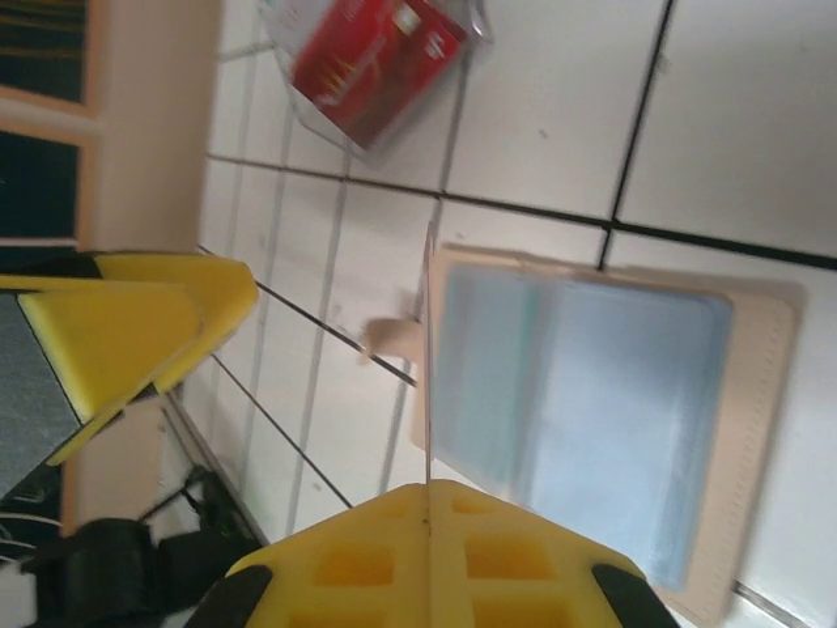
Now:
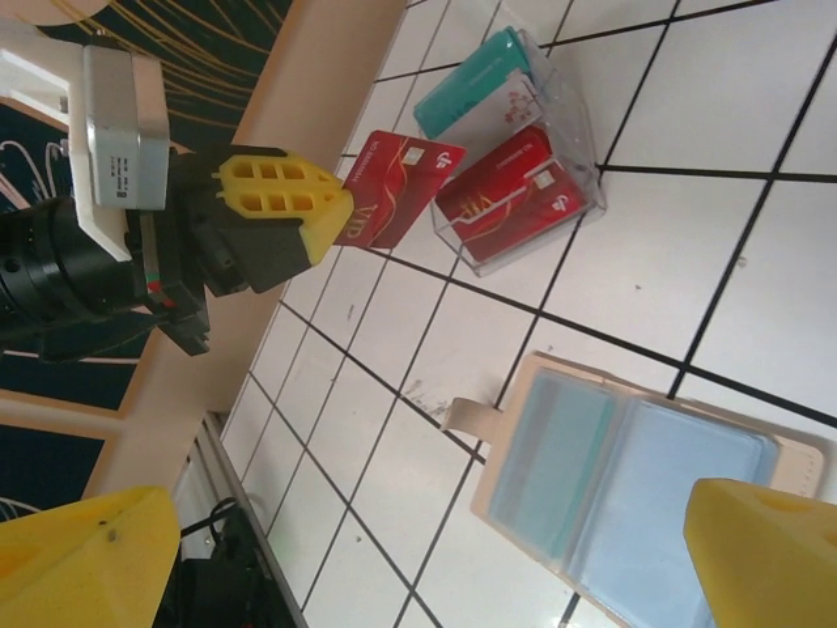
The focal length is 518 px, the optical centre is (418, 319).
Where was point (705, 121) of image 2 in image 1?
out of view
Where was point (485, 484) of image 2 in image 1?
[420, 410]
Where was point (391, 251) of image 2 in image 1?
[283, 161]
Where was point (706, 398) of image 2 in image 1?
[642, 260]
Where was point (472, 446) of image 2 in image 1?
[402, 369]
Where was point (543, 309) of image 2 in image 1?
[444, 189]
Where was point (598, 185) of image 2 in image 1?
[477, 10]
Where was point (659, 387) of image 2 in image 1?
[585, 258]
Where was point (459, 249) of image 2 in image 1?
[340, 138]
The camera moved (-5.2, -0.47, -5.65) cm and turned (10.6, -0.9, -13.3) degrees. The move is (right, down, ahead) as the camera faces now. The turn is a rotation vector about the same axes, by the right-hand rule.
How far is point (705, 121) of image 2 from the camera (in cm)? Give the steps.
In image 1: out of view, so can't triangulate
Estimated depth ~ 27.9 cm
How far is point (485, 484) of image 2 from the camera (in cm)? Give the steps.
In image 1: (420, 410)
Lens distortion: small
Without the rotation = (420, 410) rotated by (-10.6, 0.9, 13.3) degrees = (395, 511)
Parallax in x = 395 - 485 = -90 px
Pixels from centre = 395 - 418 = -23 px
Depth = (focal length * move right - pixels from centre * move ahead) / parallax = (518 * (-5.2) - (-23) * (-5.65)) / (-90) = (-2693.6 - 129.95) / (-90) = -2823.55 / (-90) = 31.4 cm
